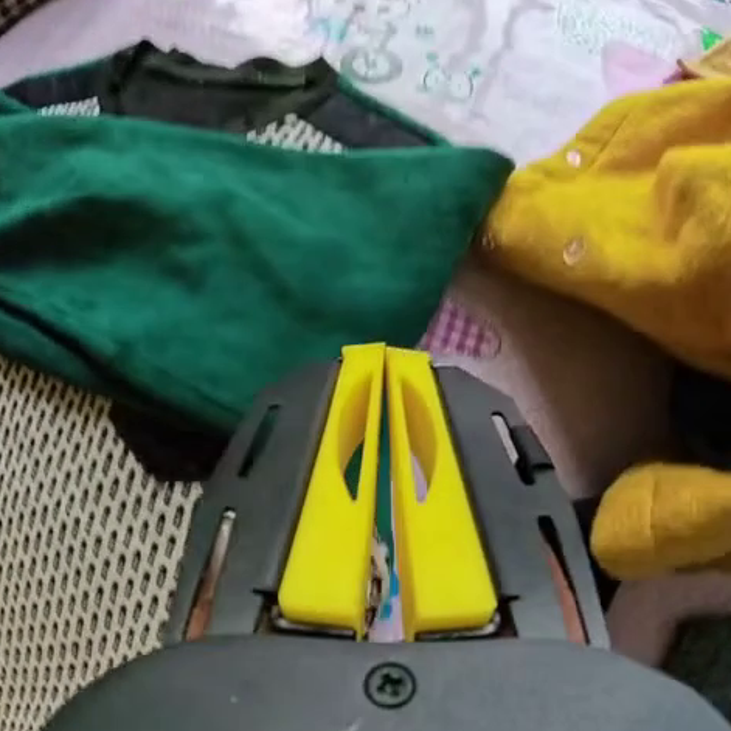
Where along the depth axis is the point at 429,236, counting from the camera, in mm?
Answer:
268 mm.
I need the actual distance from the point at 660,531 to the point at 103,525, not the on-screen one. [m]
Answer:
0.324 m.
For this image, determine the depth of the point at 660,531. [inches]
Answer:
6.2 in.
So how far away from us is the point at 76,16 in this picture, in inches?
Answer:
15.1 in.
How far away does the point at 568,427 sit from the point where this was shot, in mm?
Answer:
282 mm.
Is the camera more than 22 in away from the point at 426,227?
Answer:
No.
